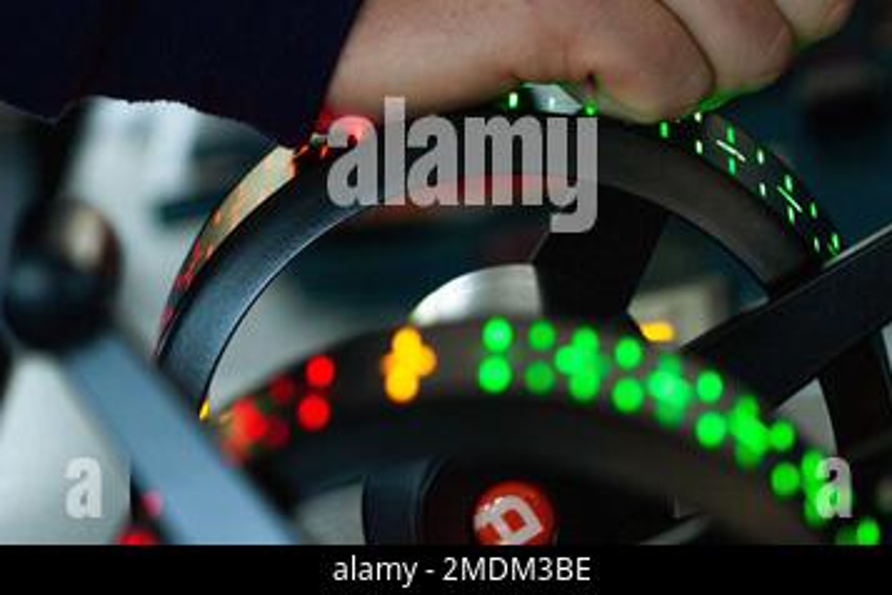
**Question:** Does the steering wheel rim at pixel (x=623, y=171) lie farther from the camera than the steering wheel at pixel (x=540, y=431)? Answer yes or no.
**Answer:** yes

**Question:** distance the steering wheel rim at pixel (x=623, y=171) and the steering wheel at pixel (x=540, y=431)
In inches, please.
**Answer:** 7.2 inches

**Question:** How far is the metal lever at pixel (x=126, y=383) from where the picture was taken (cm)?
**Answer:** 50.5 centimeters

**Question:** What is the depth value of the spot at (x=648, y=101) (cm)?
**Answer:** 68.6 centimeters

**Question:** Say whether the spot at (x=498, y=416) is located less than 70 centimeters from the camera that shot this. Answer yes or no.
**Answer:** yes

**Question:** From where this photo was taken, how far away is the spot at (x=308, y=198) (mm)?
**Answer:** 695 millimeters

